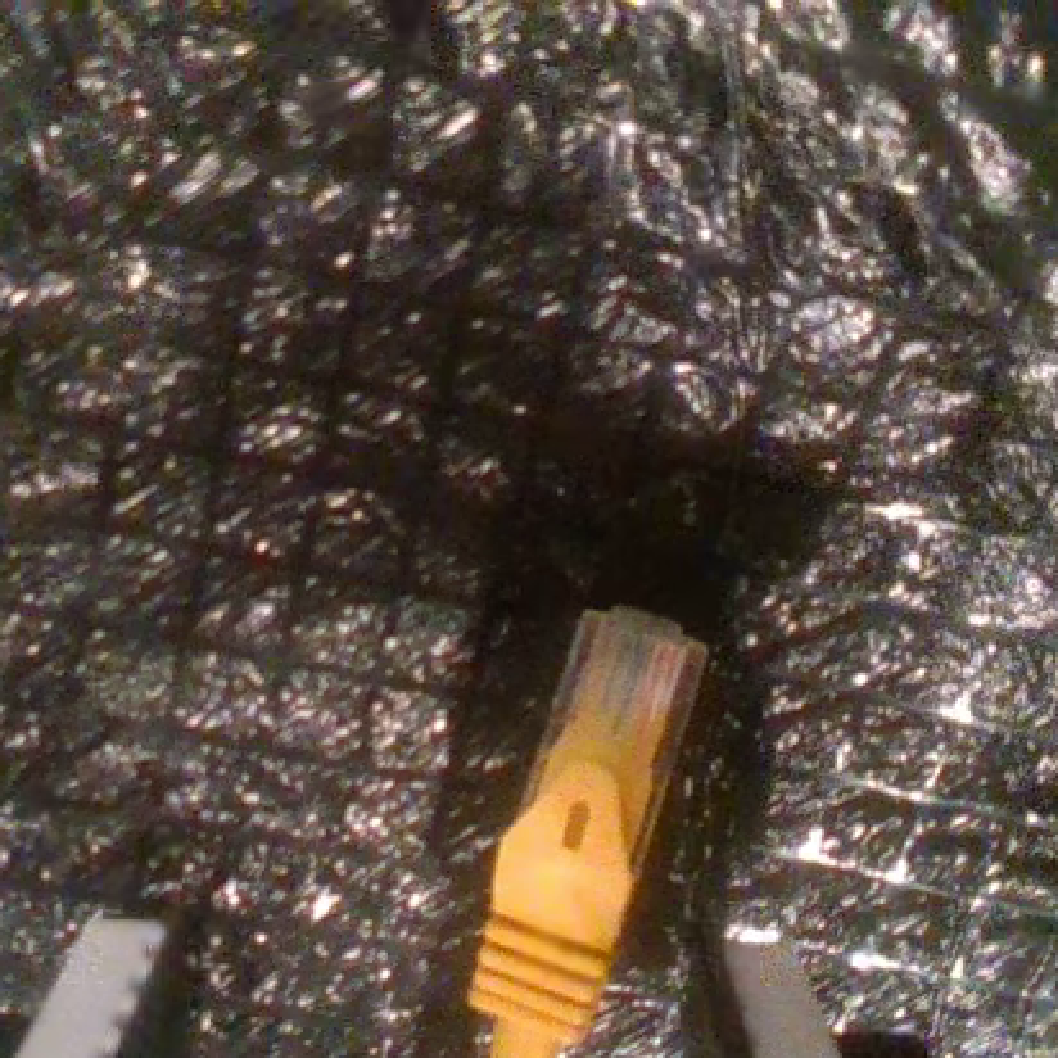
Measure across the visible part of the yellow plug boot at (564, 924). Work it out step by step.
Actual size ≈ 1.1 cm
Opposite edges: (493, 902), (618, 942)
Size in pixels = √((618 - 493)² + (942 - 902)²) = 131 px
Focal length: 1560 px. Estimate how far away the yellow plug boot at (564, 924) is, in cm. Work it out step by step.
Depth = focal length · actual size / size in pixels = 1560 · 1.1 / 131 = 13.1 cm
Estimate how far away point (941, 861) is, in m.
0.150
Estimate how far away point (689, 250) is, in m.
0.129
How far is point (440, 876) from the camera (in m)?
0.149
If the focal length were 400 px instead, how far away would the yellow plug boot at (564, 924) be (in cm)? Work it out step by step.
Depth = focal length · actual size / size in pixels = 400 · 1.1 / 131 = 3.4 cm
